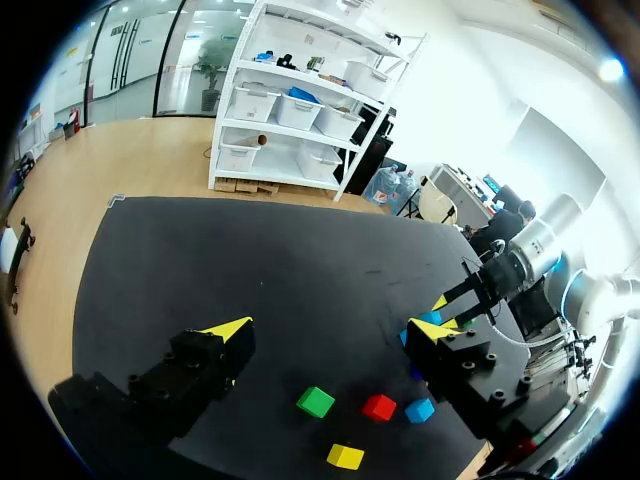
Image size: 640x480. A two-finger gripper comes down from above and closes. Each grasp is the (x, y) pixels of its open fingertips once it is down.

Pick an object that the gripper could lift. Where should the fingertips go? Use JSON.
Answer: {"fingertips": [[293, 390], [328, 414]]}

